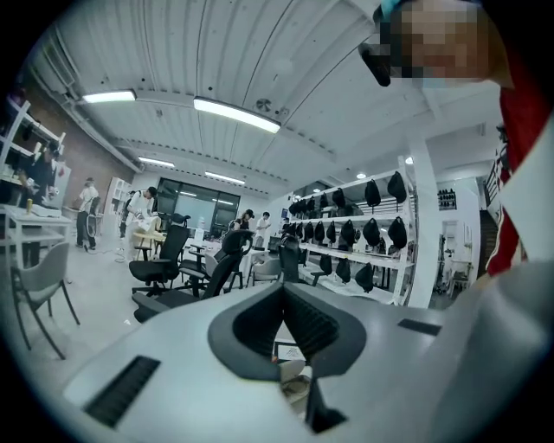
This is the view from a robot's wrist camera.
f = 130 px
- the surface at (230, 188) minus the surface at (323, 136) depth: 2.6 m
- distance from camera to the surface at (313, 138): 2.1 m
- distance camera to the surface at (327, 174): 3.2 m
- the surface at (194, 297) depth estimate: 0.9 m
